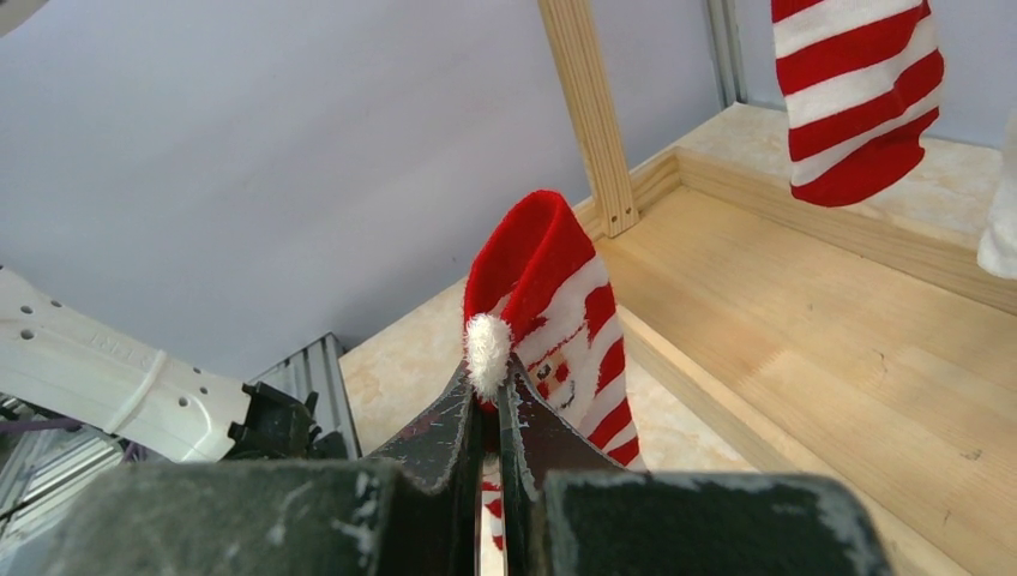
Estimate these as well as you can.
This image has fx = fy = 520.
**Question:** Give me the longest visible dimension of the white pompom.
**Answer:** 1.9 centimetres, roughly.

**Question:** Judging from the image, how far is the white pompom located at (488,333) from the red Santa sock located at (859,59)?
**Answer:** I get 19.9 centimetres.

